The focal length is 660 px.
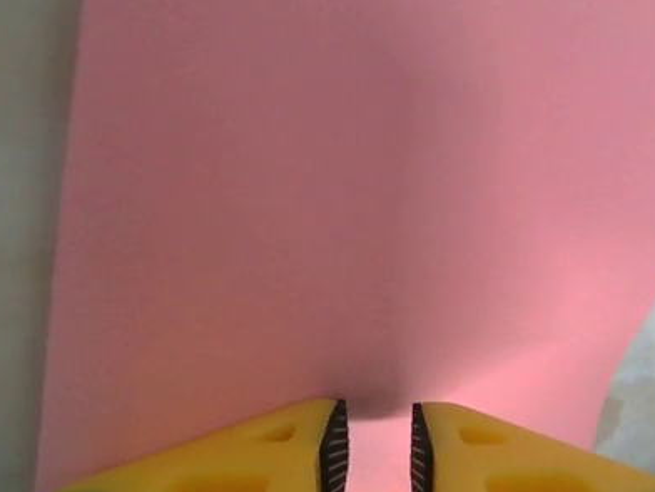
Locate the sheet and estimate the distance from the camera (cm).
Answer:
(400, 119), 7.9 cm

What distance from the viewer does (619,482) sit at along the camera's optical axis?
6.8 centimetres

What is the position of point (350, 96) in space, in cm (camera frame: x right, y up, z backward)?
(0.3, 1.7, -7.4)

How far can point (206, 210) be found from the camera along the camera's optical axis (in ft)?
0.239

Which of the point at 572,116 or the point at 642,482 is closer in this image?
the point at 642,482

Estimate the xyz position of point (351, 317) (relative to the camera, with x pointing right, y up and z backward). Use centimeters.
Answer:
(0.3, -0.9, -8.8)

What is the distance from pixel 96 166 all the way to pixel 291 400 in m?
0.041

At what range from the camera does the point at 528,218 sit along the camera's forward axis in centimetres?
9.6

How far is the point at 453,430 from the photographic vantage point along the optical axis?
8.1 cm

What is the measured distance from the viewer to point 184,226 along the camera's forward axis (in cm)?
7.2

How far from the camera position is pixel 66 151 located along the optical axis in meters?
0.064

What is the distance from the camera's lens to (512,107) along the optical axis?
86 mm

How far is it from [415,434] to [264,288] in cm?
3.1

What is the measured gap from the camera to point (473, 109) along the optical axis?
0.083 m

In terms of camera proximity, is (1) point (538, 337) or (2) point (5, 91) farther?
(1) point (538, 337)

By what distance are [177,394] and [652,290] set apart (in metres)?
0.088

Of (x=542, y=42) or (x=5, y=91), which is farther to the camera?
(x=542, y=42)

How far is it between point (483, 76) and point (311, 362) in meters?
0.043
